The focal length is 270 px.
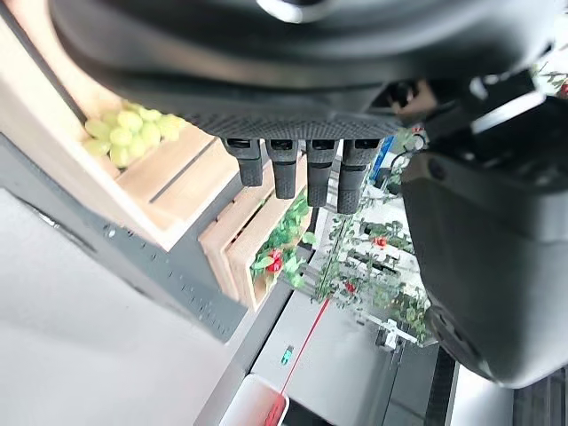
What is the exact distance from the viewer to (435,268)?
0.254 feet

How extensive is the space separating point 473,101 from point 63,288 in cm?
111.2

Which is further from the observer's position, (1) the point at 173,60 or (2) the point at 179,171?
(2) the point at 179,171

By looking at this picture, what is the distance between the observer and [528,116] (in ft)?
0.181

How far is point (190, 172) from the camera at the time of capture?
37.2 cm

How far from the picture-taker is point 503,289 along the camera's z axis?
63mm

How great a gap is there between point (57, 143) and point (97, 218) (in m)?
0.202

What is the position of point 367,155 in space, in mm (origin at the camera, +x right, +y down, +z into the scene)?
(32, -30, 124)

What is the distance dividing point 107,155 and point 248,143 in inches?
10.98

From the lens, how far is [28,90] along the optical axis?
0.234m

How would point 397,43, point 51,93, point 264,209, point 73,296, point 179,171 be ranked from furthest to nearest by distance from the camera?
point 73,296
point 264,209
point 179,171
point 51,93
point 397,43

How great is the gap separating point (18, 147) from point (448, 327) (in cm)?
39.9

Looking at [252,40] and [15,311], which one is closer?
[252,40]

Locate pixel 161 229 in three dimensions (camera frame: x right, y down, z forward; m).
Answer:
(-0.162, 0.010, 0.321)

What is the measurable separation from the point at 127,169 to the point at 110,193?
0.116 m

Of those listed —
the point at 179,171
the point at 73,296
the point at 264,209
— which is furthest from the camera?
the point at 73,296

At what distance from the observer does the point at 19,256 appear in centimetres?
67.8

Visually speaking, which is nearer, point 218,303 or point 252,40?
point 252,40

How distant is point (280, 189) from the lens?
175mm

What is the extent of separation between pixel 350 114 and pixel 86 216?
434 millimetres

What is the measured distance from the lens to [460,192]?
0.060 metres

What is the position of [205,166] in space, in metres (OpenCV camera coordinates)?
(-0.131, -0.077, 0.381)

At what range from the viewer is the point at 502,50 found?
4.7cm
